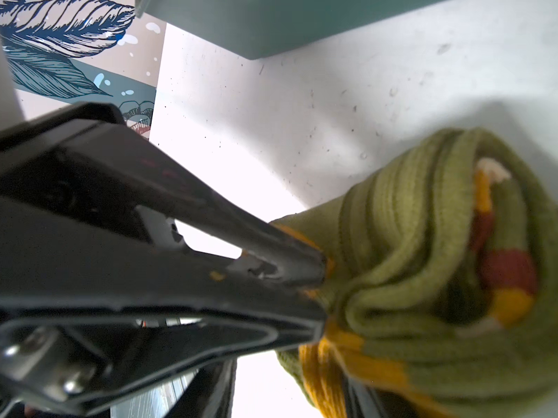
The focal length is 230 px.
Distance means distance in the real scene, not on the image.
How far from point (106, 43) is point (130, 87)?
8.2 centimetres

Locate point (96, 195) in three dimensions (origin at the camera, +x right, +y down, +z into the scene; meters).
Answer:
(-0.053, -0.004, 0.072)

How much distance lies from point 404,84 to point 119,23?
2.140 feet

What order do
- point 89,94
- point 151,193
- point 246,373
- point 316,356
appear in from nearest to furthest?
1. point 151,193
2. point 316,356
3. point 246,373
4. point 89,94

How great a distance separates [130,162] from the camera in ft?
0.23

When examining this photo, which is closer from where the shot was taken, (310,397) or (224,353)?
(224,353)

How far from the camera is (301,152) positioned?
0.462 feet

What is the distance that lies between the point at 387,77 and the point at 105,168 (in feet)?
0.35

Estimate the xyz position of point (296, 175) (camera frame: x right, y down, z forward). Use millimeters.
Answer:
(11, -19, 143)

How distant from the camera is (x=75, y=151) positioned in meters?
0.07

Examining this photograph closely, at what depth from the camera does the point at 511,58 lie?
6.6 cm

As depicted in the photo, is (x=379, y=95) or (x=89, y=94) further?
(x=89, y=94)

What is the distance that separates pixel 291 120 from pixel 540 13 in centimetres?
11.0

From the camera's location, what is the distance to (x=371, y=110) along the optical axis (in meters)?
0.10

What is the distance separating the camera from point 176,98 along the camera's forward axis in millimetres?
394

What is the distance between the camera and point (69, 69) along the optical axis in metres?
0.49

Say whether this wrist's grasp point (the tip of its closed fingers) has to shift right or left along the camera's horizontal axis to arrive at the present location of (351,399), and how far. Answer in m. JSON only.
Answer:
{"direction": "right", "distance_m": 0.021}

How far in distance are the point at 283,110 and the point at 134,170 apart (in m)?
0.11

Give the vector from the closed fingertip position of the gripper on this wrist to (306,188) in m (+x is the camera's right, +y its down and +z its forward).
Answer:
(0.012, -0.060, 0.041)

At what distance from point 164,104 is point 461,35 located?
49.1 cm

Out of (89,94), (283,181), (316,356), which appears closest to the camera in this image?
(316,356)

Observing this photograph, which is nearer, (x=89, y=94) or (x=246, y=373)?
(x=246, y=373)

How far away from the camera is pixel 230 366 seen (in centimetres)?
8.4

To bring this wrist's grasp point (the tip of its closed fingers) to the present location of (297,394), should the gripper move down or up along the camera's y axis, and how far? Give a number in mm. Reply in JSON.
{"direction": "down", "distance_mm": 53}

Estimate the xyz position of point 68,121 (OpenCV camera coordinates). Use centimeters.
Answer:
(-7.4, -2.9, 8.7)

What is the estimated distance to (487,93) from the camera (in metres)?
0.07

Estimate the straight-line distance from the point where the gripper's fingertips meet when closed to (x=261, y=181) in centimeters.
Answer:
10.6
